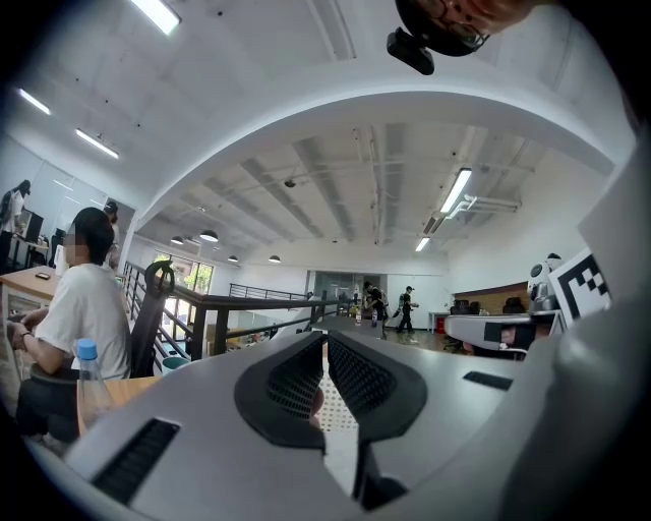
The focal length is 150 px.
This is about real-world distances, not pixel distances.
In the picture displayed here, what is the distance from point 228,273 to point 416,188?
759.7 cm

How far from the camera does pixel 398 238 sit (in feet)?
17.585

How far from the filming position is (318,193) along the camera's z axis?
3.862 meters

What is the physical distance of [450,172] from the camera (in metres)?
2.172

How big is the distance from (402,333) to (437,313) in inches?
57.04

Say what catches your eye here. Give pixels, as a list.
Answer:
- cup (174,361)

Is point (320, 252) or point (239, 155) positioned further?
point (320, 252)

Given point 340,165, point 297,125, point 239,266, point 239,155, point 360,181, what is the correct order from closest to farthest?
point 297,125, point 239,155, point 340,165, point 360,181, point 239,266

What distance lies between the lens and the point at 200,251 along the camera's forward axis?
18.038 ft

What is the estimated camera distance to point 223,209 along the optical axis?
15.106 feet

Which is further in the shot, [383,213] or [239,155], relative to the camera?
[383,213]

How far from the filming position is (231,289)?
6.315 m

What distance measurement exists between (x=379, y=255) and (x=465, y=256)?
291.1 centimetres

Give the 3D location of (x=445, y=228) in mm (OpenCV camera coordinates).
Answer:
(3453, -813, 3689)

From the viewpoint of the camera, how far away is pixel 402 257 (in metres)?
5.334

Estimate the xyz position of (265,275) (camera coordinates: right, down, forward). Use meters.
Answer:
(-2.601, 0.826, 6.640)

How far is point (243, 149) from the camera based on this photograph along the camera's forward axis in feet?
3.336

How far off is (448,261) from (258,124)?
21.419 ft
